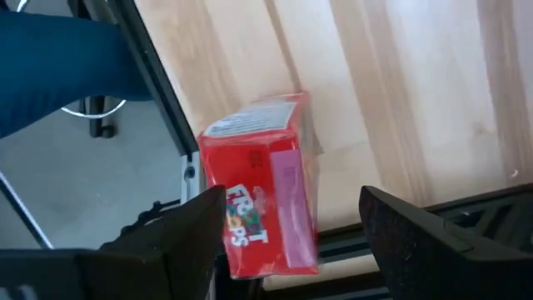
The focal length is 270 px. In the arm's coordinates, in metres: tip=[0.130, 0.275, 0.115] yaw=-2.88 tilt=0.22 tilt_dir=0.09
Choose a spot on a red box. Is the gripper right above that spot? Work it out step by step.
Red box: pixel (259, 212)
Going straight down, the gripper lands at: (294, 195)
Gap right in the image ≈ -0.015 m
Gap up in the image ≈ -0.009 m
Image right, in the arm's axes = (cos(yaw), sin(yaw)) = (cos(-2.88), sin(-2.88)) = (-0.966, -0.259)
Image up, in the arm's axes = (-sin(yaw), cos(yaw)) = (0.259, -0.966)
Move = gap right × image right + gap up × image up = -0.015 × (-0.966, -0.259) + (-0.009) × (0.259, -0.966) = (0.012, 0.013) m
New position = tip + move = (0.130, 0.275) + (0.012, 0.013) = (0.142, 0.288) m
Length of the move = √(0.012² + 0.013²) = 0.018 m
Lined up (within 0.02 m)? 0.018 < 0.02, so yes
